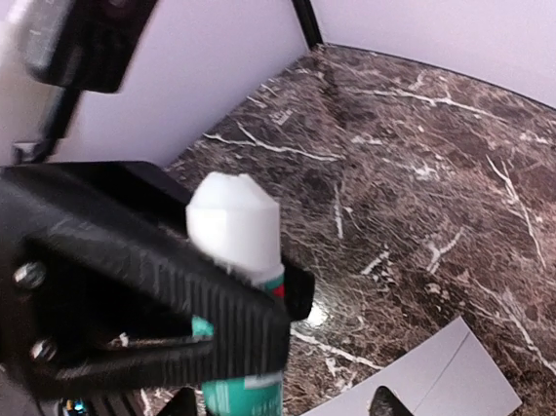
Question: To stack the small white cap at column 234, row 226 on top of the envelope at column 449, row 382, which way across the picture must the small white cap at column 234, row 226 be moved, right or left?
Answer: Right

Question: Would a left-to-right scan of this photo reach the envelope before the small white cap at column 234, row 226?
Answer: No

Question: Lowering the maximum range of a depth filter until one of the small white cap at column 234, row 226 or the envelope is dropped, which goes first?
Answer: The envelope

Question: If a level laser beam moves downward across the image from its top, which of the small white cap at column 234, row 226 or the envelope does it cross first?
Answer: The small white cap

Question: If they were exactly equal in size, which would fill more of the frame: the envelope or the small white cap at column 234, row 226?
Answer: The small white cap

